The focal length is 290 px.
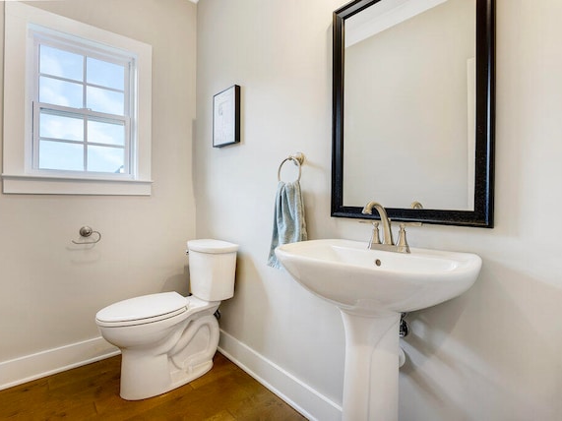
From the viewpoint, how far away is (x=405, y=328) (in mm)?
1070

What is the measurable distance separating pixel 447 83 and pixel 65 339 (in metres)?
2.45

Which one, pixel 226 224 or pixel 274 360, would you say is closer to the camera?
pixel 274 360

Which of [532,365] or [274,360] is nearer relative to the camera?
[532,365]

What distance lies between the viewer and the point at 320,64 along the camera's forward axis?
1377mm

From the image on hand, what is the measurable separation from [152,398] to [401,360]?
1.31 m

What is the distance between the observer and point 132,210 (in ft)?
6.80

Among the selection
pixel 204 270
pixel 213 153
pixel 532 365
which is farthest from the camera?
pixel 213 153

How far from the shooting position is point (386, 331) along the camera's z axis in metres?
0.95

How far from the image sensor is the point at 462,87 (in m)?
0.96

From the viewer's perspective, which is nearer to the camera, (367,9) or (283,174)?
(367,9)

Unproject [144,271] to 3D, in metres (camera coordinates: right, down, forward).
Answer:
(-0.99, 0.44, 2.13)

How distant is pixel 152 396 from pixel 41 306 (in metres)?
0.88

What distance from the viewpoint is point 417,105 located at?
1.08 metres

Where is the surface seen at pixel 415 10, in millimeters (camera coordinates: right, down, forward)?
(502, -745, 1075)

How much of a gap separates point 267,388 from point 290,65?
177cm

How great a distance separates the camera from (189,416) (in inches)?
56.2

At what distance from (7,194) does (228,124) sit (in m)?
1.31

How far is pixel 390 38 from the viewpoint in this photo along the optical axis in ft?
3.80

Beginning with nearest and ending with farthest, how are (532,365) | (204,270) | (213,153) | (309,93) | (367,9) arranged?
(532,365), (367,9), (309,93), (204,270), (213,153)

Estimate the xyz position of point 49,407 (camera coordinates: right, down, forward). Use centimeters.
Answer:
(-116, 99, 149)

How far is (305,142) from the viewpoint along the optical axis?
145 centimetres

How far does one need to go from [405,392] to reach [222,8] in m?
2.44
